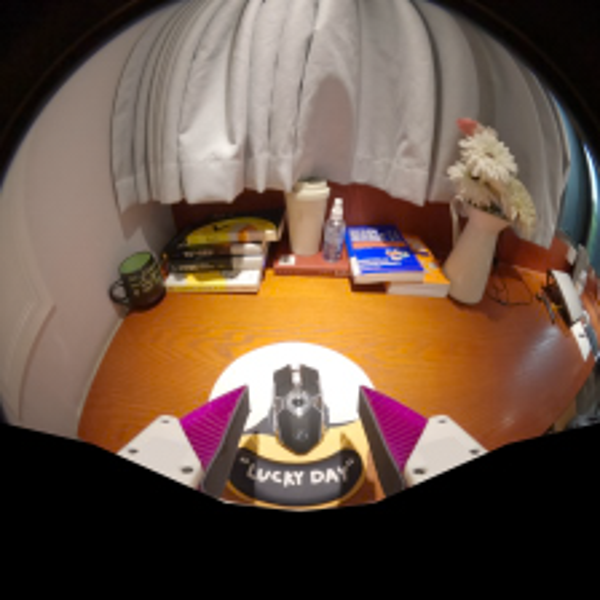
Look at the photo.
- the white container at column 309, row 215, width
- 71 millimetres.
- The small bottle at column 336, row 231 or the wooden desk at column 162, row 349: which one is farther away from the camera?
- The small bottle.
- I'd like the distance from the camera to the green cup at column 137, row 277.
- 368 millimetres.
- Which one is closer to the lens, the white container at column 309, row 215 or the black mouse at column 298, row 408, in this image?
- The black mouse.
